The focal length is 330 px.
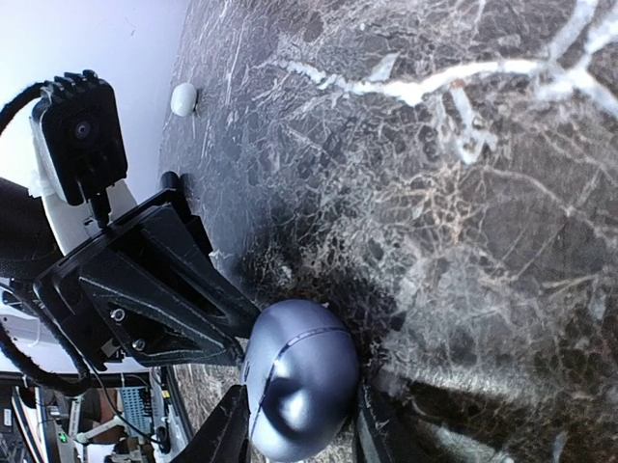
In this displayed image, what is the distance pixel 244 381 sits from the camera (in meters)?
0.109

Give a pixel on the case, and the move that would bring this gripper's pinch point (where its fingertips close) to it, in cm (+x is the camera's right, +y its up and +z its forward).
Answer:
(299, 371), offset (0.0, 1.2, -0.4)

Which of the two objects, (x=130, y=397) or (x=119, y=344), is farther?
(x=130, y=397)

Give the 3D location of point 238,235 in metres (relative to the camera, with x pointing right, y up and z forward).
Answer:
(-0.038, -0.002, 0.198)

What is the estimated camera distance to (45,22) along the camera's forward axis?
48.5 cm

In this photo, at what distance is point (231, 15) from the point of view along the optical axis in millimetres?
259

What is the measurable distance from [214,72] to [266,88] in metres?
0.145

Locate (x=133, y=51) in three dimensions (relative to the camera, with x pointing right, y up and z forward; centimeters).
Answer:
(-37.4, 40.7, 60.5)

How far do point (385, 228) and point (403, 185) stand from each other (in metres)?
0.013

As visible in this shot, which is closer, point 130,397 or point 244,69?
point 244,69

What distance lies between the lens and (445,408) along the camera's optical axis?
0.230 ft

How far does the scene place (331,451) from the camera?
0.108 metres

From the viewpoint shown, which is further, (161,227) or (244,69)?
(244,69)

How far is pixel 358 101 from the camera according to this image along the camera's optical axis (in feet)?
0.346

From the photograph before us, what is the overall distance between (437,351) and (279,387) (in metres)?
0.047

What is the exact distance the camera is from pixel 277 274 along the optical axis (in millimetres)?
151

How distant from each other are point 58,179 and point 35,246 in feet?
0.323

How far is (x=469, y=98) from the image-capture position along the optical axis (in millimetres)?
69
